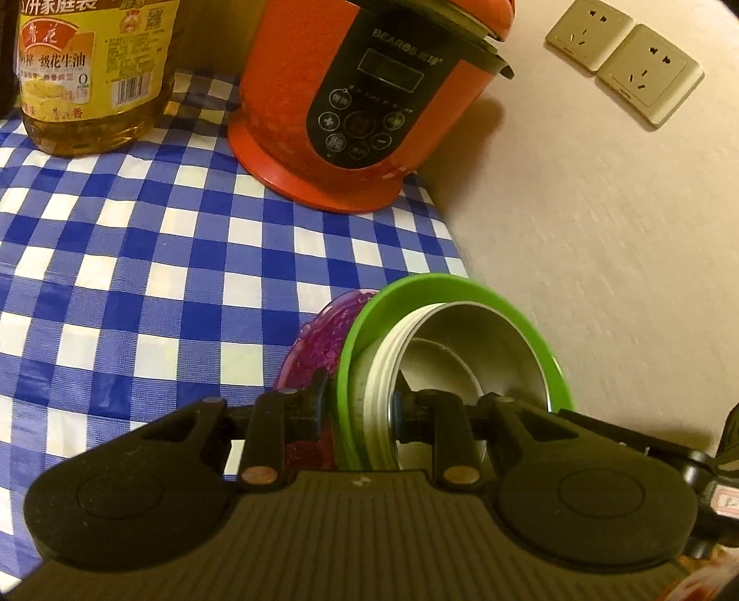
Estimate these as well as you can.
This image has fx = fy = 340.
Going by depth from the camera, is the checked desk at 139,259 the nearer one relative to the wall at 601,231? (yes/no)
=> yes
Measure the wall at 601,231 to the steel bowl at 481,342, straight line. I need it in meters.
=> 0.166 meters
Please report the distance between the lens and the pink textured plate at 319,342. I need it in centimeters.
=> 16.8 centimeters
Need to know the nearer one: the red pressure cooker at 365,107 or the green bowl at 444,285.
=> the green bowl
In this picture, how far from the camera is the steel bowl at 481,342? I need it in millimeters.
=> 183 millimeters
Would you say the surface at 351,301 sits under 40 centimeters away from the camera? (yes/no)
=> yes
